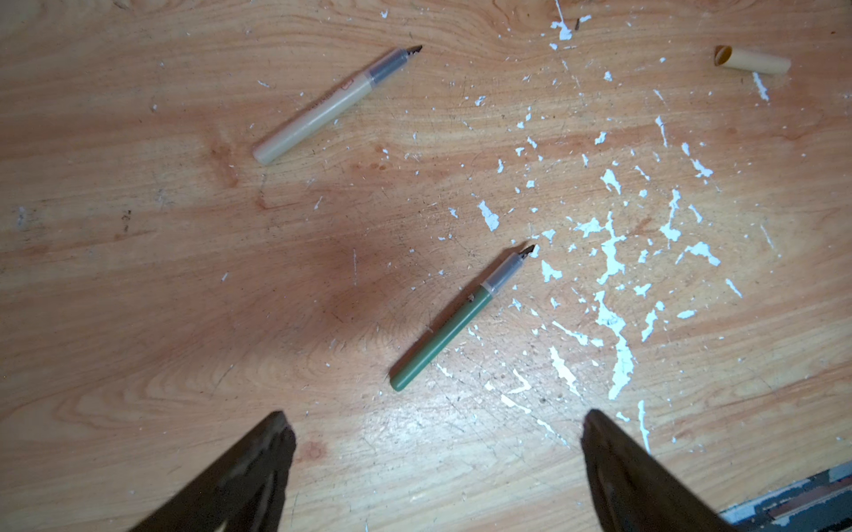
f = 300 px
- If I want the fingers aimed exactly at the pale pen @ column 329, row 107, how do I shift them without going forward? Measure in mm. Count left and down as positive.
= [61, -83]
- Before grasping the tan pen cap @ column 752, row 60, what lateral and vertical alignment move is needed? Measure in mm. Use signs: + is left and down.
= [-254, -112]
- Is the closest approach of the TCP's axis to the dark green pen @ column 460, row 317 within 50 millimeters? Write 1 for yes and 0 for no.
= 1
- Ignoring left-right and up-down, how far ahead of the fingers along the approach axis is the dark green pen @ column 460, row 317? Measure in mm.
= 88
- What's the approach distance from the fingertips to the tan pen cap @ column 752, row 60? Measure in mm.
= 213
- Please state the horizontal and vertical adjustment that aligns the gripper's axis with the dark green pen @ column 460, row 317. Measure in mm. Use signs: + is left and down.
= [-19, 27]
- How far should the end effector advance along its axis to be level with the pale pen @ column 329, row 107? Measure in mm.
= 136
